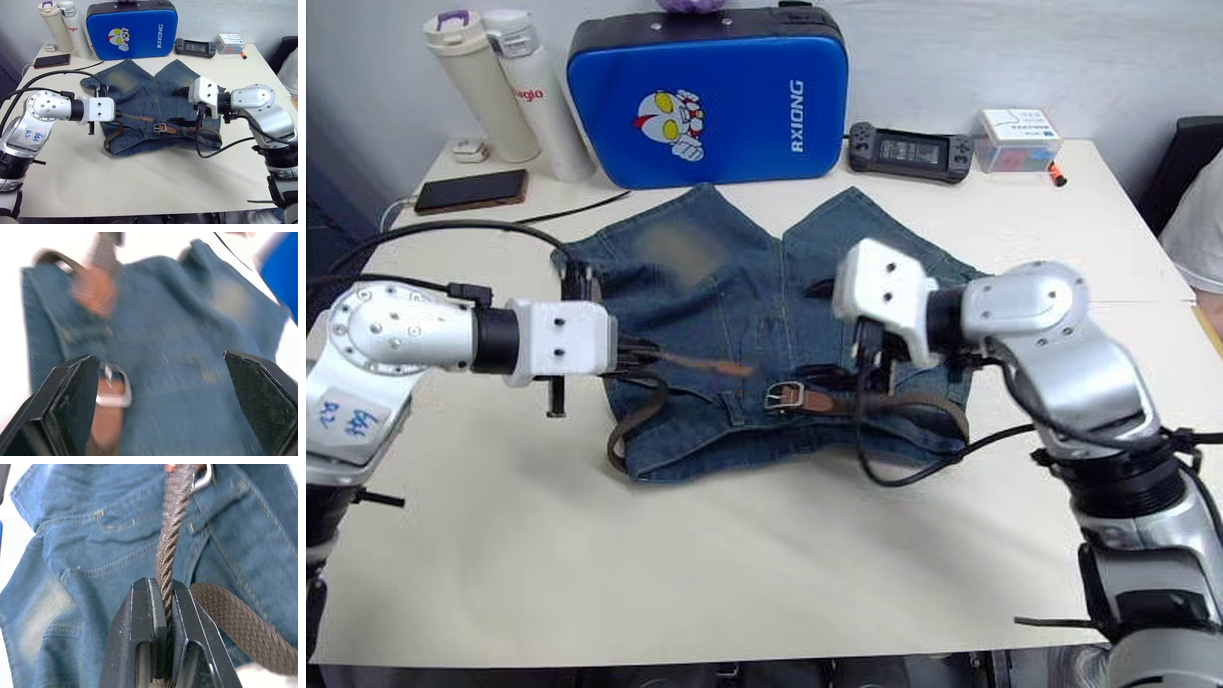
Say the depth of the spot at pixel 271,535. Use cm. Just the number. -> 15.7
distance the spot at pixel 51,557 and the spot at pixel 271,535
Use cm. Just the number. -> 23.1
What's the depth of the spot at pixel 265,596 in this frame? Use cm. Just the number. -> 15.1
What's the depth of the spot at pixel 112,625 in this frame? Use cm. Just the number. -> 6.4
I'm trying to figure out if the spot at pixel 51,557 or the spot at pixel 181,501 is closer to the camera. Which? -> spot at pixel 181,501
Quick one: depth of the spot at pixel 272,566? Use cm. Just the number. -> 15.1
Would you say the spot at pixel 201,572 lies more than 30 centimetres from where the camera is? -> no
